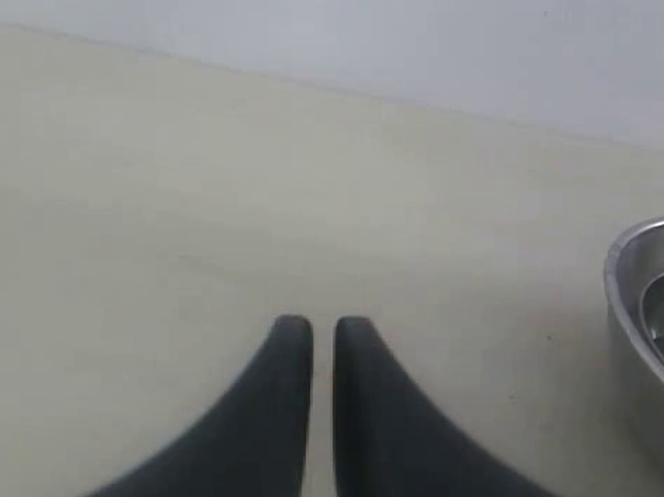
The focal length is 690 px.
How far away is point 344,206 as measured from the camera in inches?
20.13

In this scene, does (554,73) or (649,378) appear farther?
(554,73)

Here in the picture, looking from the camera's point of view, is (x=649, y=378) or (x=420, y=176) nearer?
(x=649, y=378)

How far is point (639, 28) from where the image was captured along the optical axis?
62.7cm

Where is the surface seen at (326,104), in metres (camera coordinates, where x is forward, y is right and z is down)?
(0.656, -0.005, -0.138)

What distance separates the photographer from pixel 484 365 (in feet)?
1.302

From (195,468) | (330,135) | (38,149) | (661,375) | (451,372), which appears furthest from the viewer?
(330,135)

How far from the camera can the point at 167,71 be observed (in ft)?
2.145

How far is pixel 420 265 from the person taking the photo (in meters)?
0.466

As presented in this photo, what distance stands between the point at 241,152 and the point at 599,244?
11.24 inches

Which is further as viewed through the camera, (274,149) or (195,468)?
(274,149)

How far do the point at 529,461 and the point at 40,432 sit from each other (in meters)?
0.227

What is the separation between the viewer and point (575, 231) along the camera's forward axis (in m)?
0.540

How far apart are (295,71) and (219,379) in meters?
0.415

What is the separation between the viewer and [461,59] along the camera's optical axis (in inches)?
26.14

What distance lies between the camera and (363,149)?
0.592 meters

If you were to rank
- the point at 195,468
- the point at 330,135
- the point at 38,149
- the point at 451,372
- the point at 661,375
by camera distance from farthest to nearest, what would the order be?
the point at 330,135 > the point at 38,149 > the point at 451,372 > the point at 661,375 > the point at 195,468

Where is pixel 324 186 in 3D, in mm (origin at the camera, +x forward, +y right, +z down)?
(529, -5, -48)

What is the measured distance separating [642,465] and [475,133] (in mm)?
378

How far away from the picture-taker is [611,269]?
0.360 meters

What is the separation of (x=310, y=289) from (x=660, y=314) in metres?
0.197

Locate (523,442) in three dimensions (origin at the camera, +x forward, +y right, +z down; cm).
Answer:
(35.6, 9.6, 9.7)
